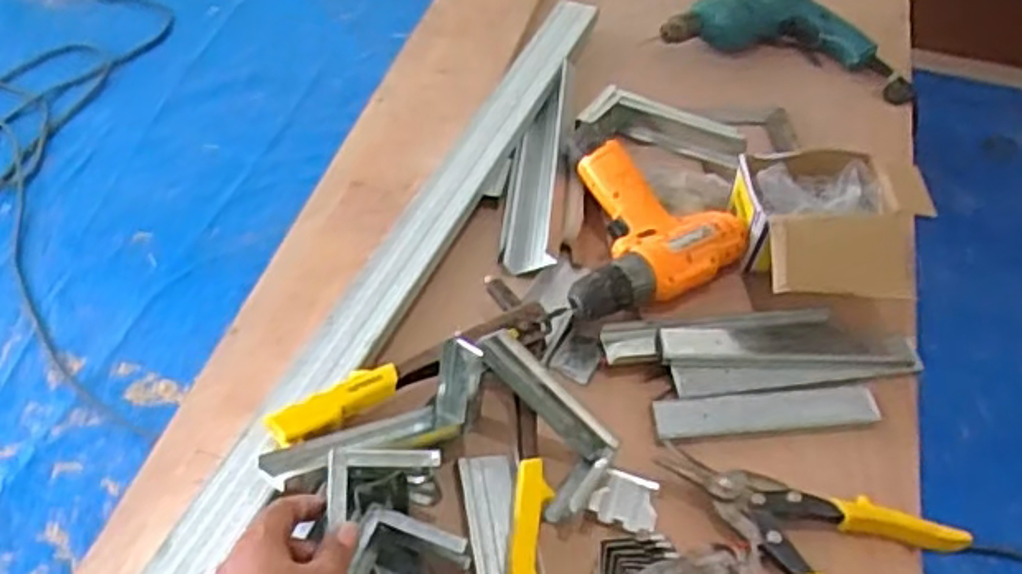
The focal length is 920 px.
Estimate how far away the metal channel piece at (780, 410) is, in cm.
79.0
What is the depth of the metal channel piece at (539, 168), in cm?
95.4
